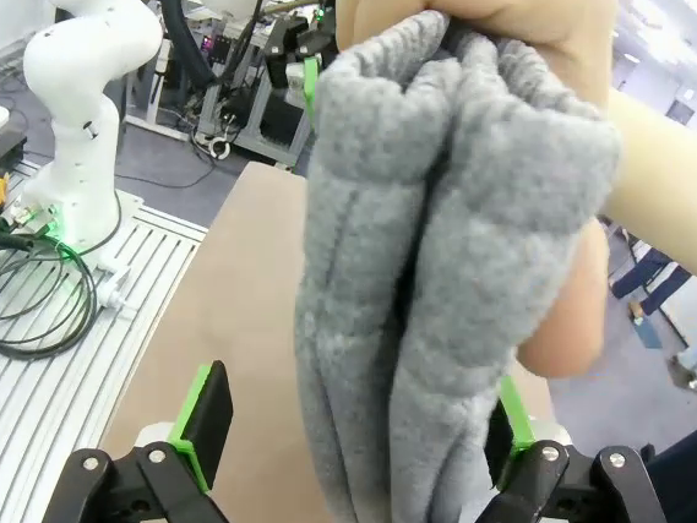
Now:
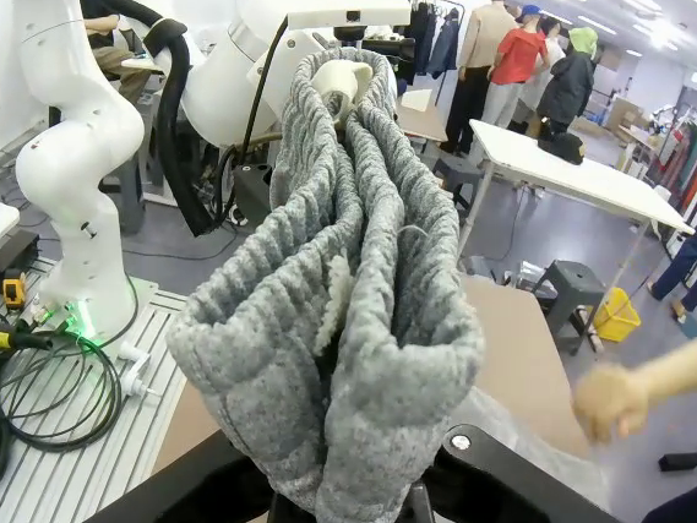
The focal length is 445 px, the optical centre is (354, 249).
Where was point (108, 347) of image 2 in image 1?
[87, 255]
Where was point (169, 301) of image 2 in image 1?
[152, 218]
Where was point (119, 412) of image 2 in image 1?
[92, 323]
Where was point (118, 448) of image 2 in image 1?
[88, 360]
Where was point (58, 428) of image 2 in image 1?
[27, 334]
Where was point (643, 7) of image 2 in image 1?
[651, 16]
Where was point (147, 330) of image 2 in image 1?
[128, 243]
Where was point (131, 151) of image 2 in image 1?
[144, 57]
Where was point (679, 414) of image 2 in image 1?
[623, 411]
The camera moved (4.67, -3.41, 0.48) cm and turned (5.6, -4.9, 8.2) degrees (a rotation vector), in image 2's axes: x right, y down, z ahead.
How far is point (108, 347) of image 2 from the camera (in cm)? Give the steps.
In image 1: (87, 255)
Lens distortion: too large to triangulate
Estimated depth ≈ 68.9 cm
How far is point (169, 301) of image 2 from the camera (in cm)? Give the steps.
In image 1: (152, 218)
Lens distortion: too large to triangulate
Estimated depth ≈ 82.6 cm
